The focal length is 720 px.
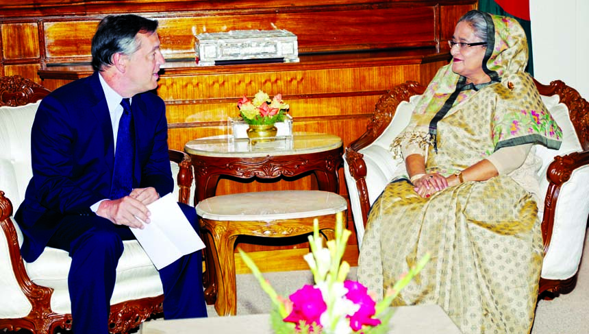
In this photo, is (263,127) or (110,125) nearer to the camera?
(110,125)

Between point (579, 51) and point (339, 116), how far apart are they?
2.15 meters

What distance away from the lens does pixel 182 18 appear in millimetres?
4344

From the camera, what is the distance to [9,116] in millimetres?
3328

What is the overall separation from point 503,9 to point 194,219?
2.85 meters

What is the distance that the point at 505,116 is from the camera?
10.5ft

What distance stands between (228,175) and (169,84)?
699mm

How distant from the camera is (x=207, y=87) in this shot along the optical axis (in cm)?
404

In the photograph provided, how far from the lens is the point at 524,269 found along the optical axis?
2.87 meters

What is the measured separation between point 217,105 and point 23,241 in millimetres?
1464

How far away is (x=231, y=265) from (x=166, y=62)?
4.90 ft

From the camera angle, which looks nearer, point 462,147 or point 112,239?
point 112,239

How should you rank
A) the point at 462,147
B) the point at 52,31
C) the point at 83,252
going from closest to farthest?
the point at 83,252 < the point at 462,147 < the point at 52,31

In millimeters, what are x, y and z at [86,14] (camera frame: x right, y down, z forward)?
(-1233, -906, 4281)

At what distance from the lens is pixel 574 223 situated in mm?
3172

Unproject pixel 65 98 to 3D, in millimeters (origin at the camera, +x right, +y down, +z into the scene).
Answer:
(-927, -277, 2922)

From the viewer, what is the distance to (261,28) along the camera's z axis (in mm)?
4406

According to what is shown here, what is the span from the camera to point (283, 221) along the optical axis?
3.21 m

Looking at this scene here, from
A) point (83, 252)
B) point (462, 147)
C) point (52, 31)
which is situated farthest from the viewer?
point (52, 31)

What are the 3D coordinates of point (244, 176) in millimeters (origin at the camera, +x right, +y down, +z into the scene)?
(-242, 47, 3514)

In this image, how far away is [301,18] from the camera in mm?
4434

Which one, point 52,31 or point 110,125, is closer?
point 110,125

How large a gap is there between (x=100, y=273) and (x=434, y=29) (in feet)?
9.14
